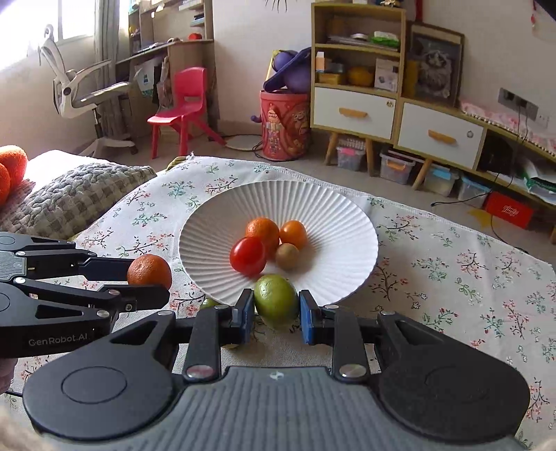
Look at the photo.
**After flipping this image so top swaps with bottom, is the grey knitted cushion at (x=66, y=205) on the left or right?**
left

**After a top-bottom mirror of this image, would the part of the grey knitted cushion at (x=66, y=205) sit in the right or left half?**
left

